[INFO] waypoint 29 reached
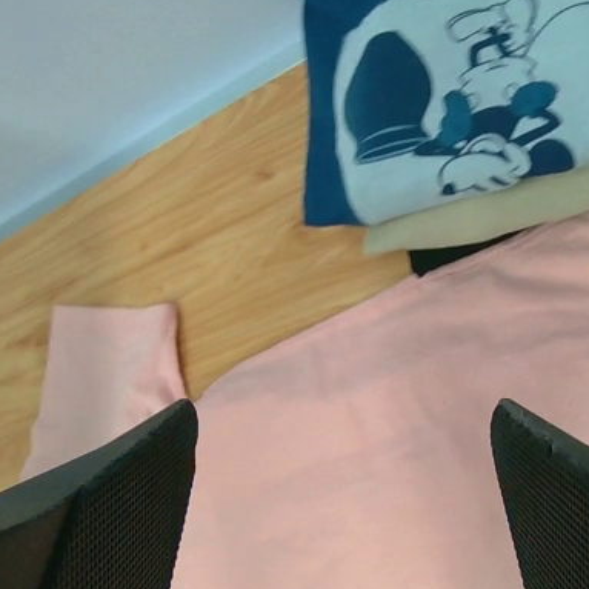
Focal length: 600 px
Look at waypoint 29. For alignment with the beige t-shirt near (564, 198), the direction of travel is right.
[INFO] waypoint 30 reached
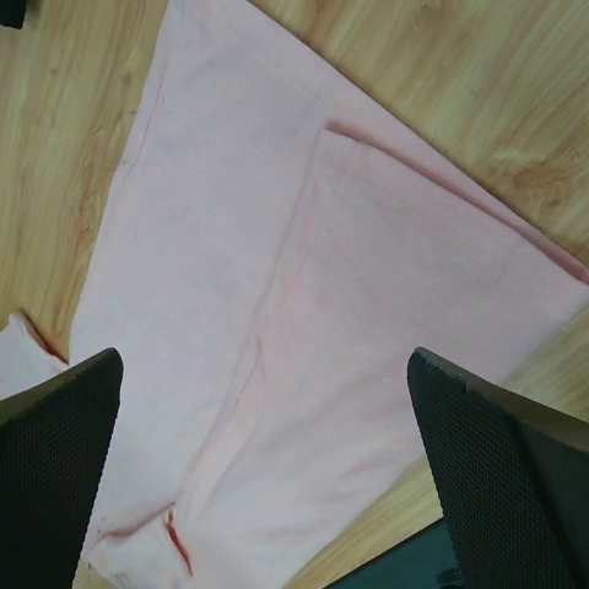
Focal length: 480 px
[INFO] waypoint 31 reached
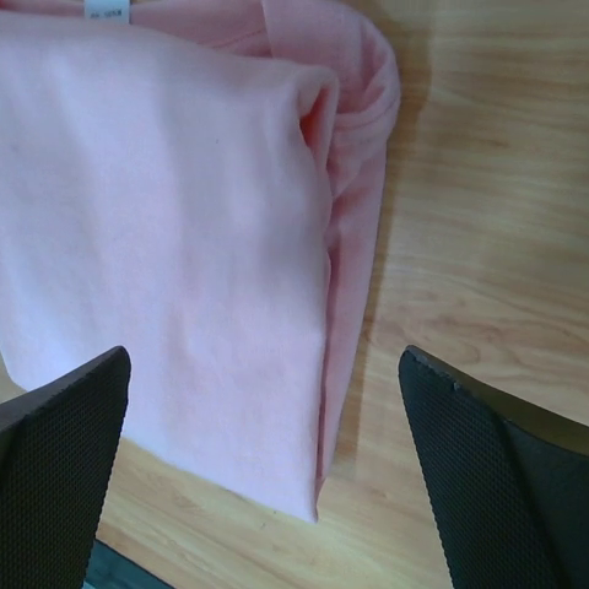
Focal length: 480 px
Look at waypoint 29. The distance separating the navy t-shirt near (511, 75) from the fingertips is 0.254 metres.
